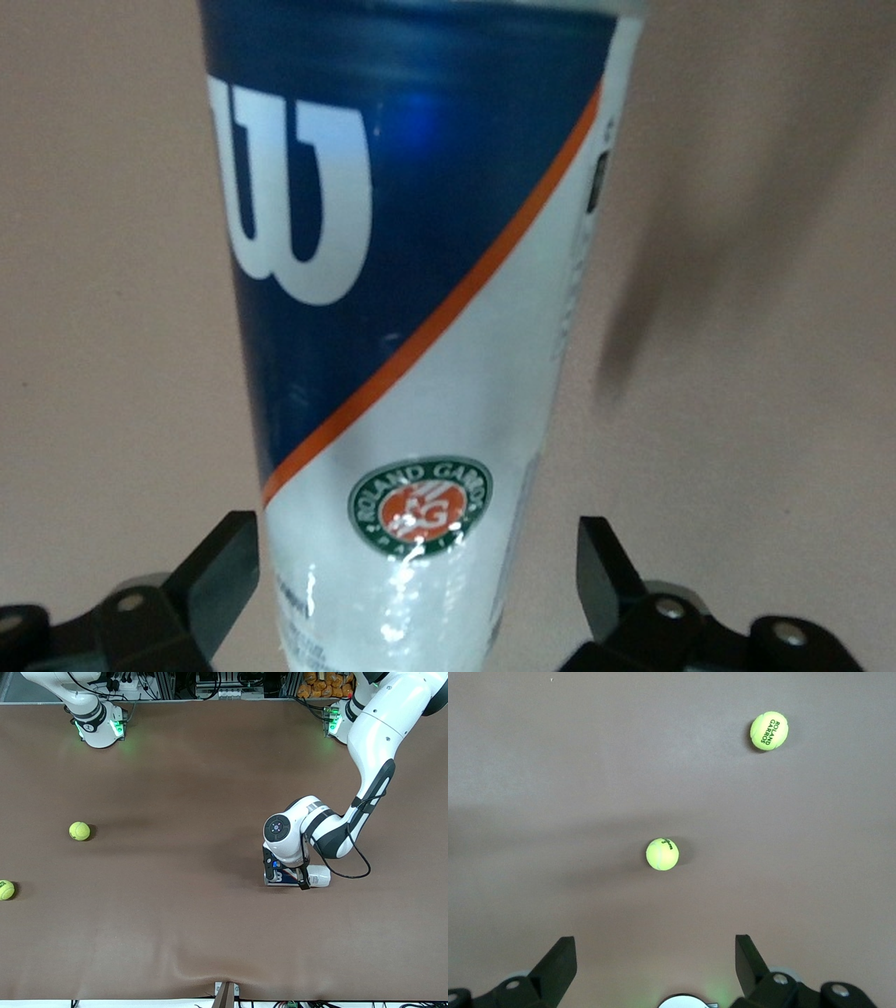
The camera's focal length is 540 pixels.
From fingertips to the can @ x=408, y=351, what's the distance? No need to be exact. approximately 4 inches
